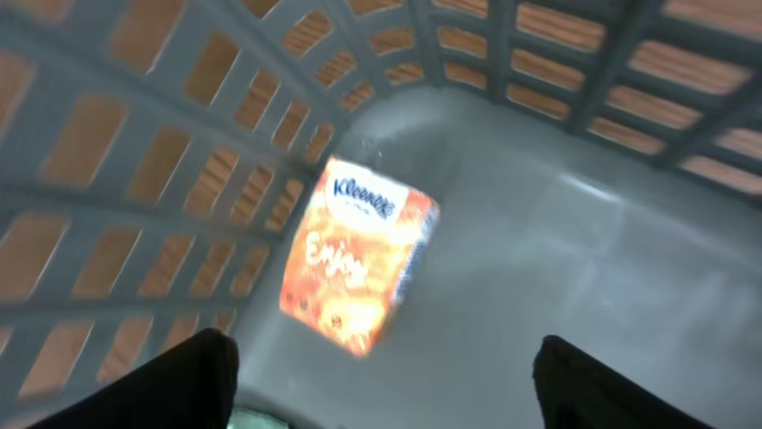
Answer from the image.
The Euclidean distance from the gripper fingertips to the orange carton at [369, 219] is 3.2 inches.
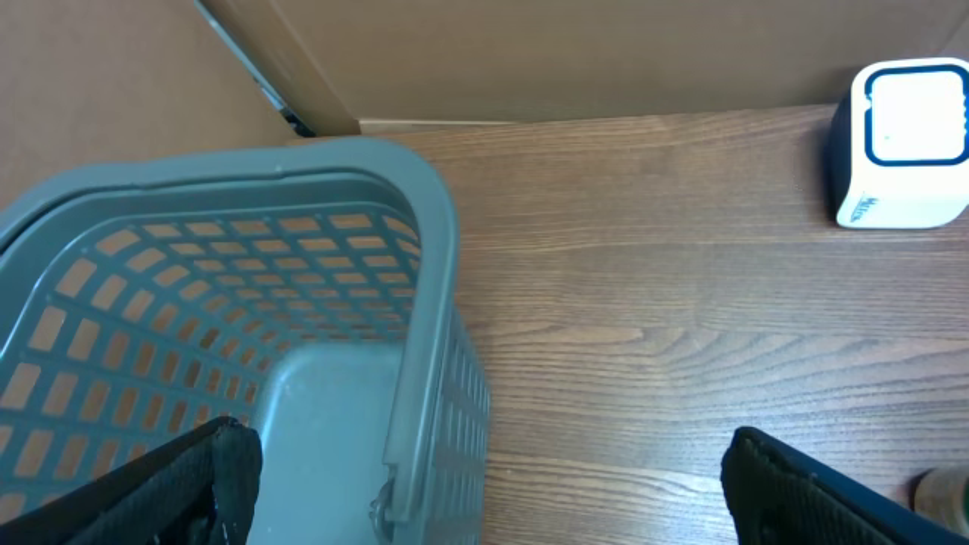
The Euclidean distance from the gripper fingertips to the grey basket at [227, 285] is 14.2 inches.
